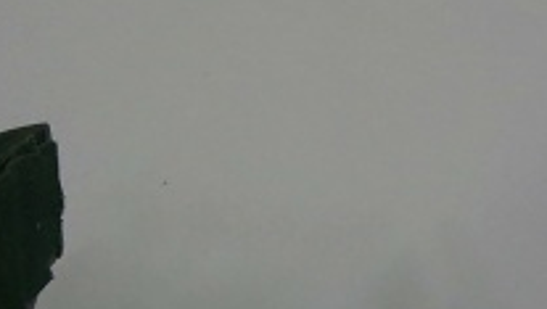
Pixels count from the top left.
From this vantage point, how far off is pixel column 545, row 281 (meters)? 0.184 m
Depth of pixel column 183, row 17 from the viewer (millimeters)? 263 mm
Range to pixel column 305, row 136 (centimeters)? 21.8 cm
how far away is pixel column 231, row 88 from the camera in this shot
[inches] 9.1 in
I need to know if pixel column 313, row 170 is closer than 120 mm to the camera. no
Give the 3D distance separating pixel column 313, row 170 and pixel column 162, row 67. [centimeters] 7.8 cm
